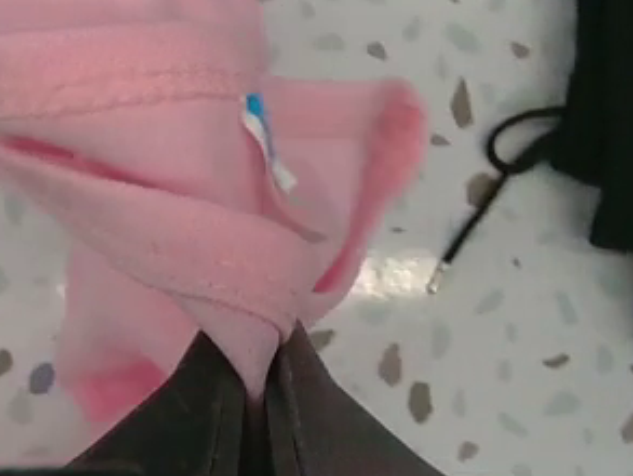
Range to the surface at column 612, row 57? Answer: The camera is 416 mm from the surface at column 612, row 57.
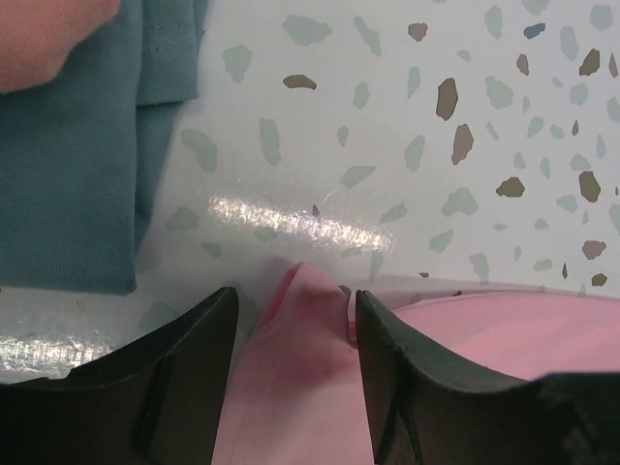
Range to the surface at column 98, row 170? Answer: The camera is 107 mm from the surface at column 98, row 170.
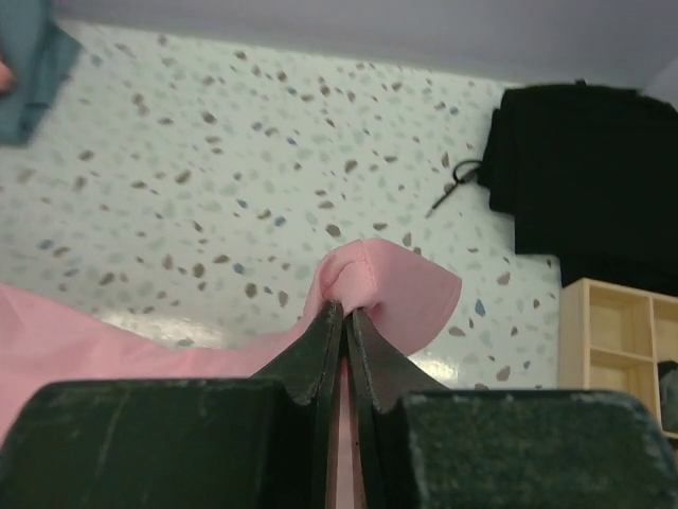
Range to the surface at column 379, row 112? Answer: The camera is 621 mm from the surface at column 379, row 112.
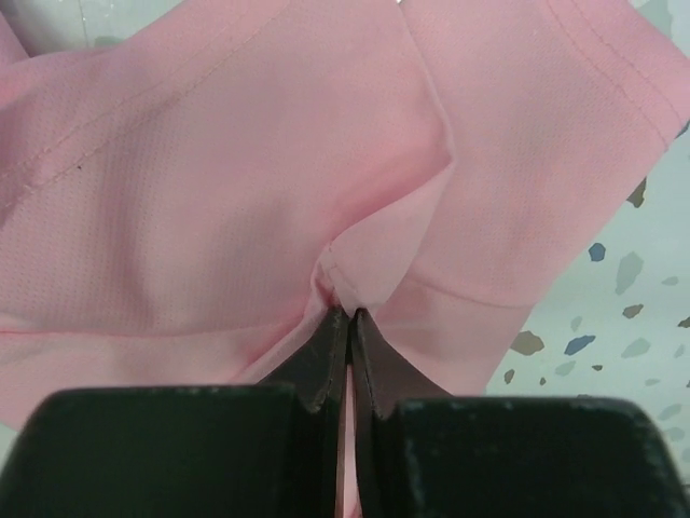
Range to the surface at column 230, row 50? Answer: The camera is 125 mm from the surface at column 230, row 50.
